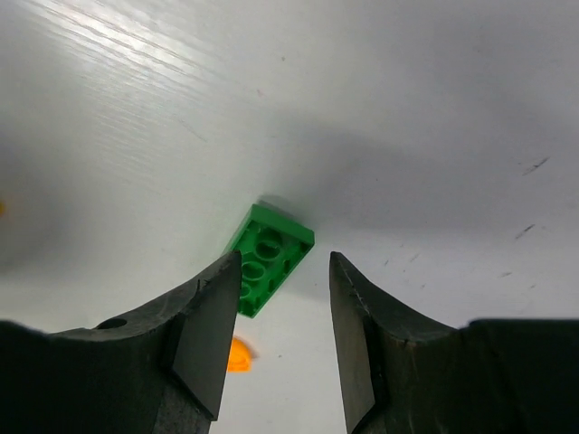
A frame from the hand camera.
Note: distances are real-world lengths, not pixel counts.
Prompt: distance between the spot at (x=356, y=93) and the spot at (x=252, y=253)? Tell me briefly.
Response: Somewhere around 8.3 centimetres.

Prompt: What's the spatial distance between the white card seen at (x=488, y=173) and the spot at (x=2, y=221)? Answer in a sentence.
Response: No white card in view, so I can't say.

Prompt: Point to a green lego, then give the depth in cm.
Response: (x=269, y=262), 16.8 centimetres

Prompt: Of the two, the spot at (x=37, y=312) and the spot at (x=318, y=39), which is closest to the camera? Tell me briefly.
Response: Looks like the spot at (x=318, y=39).

